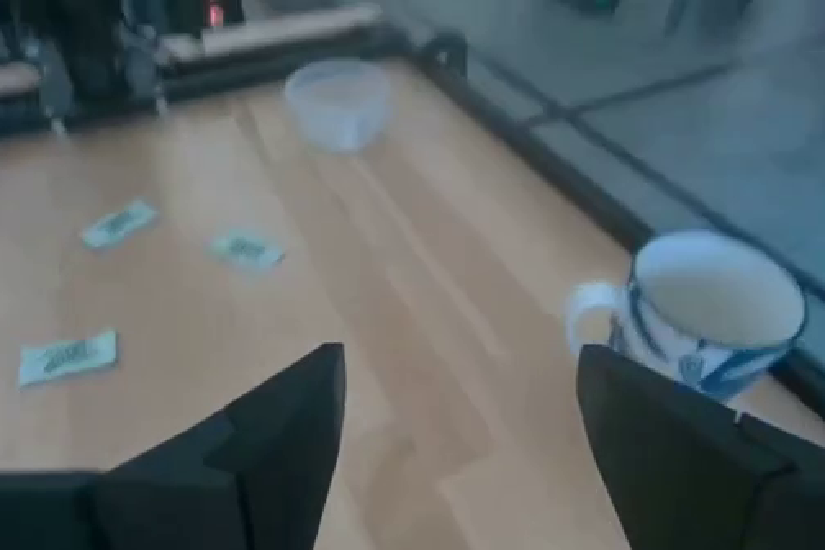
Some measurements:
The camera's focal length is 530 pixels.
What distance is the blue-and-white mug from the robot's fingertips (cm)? 26.3 cm
